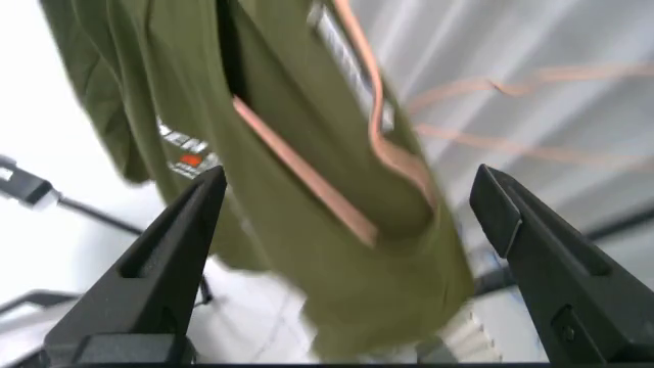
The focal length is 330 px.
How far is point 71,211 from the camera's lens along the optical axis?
105.2 centimetres

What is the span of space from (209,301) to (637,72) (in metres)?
1.26

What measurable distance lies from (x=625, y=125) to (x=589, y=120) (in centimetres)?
7.3

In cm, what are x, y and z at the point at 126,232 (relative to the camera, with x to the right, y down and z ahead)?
(-63.9, 16.0, 106.3)

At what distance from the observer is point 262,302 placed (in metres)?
1.07

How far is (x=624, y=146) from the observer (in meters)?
0.81

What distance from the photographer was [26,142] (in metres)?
1.10

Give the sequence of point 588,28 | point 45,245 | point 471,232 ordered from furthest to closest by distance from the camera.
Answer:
point 471,232
point 45,245
point 588,28

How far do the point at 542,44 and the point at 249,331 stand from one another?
3.785 ft

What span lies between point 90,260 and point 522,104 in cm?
137.4

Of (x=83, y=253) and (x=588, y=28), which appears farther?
(x=83, y=253)

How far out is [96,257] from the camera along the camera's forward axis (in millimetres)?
1011

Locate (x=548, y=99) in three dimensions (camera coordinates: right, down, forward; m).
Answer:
(0.611, -0.227, 0.900)

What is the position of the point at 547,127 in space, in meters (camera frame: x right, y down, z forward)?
(0.621, -0.155, 0.920)

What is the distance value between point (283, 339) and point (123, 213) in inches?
26.47

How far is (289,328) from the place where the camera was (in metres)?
1.05

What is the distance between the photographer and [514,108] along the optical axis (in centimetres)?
99.0

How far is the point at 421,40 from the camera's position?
3.777ft

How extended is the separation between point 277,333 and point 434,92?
0.97 meters

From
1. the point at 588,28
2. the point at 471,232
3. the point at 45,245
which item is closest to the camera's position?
the point at 588,28

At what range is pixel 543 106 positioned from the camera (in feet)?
3.01

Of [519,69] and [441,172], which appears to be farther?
[441,172]

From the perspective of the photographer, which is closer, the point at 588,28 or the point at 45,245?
the point at 588,28
